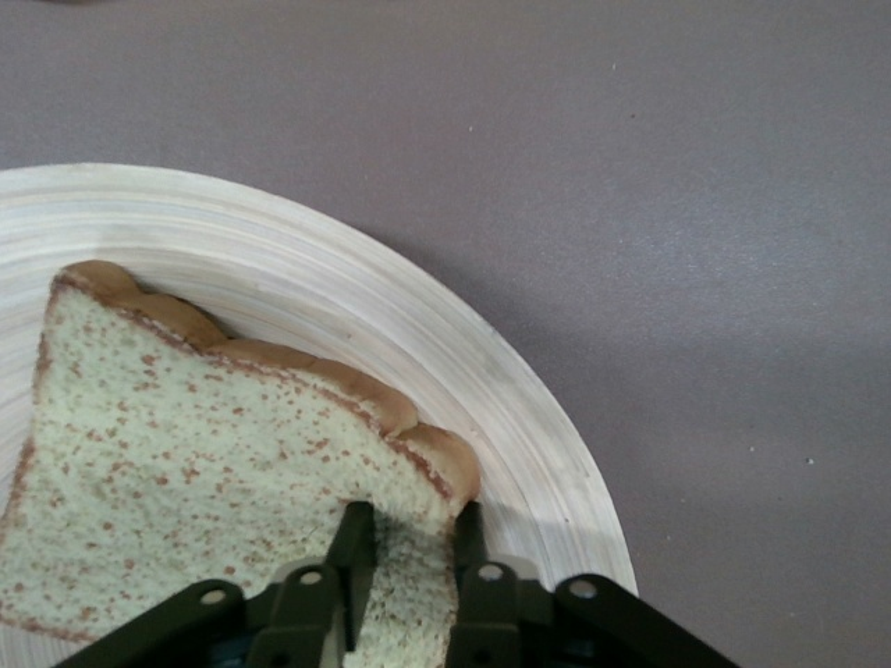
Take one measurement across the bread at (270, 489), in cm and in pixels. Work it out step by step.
True size ~ 12.5 cm
Opposite edges: (30, 438), (451, 529)
Size in the image = sqrt((451 - 30)**2 + (529 - 438)**2) = 431 px
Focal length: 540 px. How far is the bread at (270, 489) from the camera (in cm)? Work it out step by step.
Depth = focal length * true size / size in the image = 540 * 12.5 / 431 = 15.7 cm
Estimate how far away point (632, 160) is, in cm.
18.3
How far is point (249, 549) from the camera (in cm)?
16.2
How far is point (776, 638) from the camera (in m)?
0.195
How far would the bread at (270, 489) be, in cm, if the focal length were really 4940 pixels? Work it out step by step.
Depth = focal length * true size / size in the image = 4940 * 12.5 / 431 = 143.3 cm
